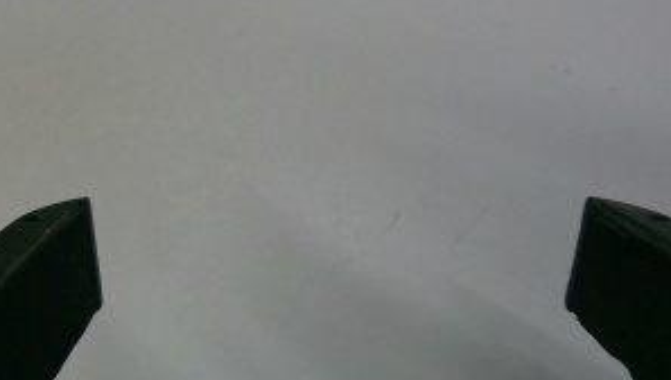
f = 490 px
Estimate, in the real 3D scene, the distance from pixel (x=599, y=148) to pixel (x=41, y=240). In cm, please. Roughly 14.8 cm in a straight line.
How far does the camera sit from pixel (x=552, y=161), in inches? I'd estimate 6.0 in.
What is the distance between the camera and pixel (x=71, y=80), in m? About 0.210 m.
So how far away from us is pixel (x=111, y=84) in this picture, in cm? 20.3 cm from the camera.
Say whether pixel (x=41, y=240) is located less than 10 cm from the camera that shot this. yes
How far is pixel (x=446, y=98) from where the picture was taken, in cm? It's 17.2 cm away.
